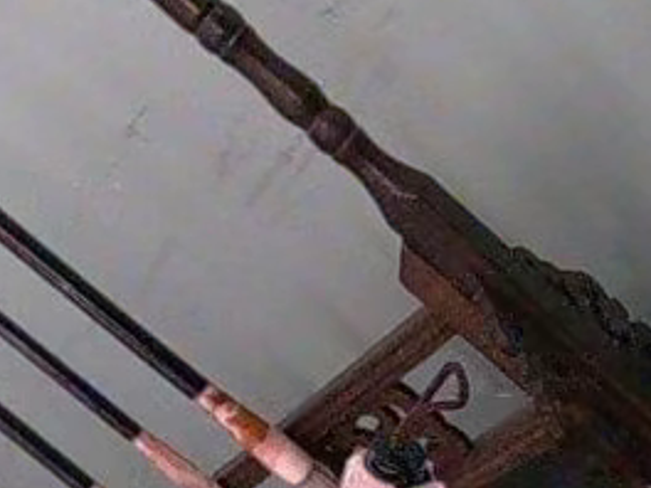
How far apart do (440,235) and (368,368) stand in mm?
59

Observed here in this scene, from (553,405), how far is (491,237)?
5.0cm

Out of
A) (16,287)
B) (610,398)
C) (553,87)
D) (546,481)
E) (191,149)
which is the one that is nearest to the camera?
(610,398)

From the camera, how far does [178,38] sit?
15.77 inches

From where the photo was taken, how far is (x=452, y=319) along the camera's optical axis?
0.281 meters

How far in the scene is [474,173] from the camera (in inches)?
15.40

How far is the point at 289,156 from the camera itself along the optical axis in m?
0.416

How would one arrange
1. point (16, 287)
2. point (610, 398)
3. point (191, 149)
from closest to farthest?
point (610, 398), point (191, 149), point (16, 287)

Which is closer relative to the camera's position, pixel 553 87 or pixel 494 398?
pixel 553 87

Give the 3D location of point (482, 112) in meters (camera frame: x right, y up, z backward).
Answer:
(0.059, 0.050, -0.376)

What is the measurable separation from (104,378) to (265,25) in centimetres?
23.7

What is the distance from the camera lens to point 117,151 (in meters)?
0.443

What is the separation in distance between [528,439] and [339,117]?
0.116 m

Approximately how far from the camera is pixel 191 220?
0.453 meters

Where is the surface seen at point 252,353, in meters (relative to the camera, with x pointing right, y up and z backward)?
(-0.037, -0.055, -0.486)

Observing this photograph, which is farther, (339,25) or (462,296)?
(339,25)

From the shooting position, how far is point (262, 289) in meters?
0.462

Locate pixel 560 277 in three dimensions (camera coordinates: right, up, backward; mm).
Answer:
(71, -10, -299)

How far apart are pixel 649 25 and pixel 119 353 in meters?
0.313

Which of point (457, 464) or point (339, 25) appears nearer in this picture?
point (457, 464)

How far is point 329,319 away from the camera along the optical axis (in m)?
0.458

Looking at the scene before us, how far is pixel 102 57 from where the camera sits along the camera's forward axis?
1.370ft

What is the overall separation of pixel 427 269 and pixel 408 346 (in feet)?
0.104
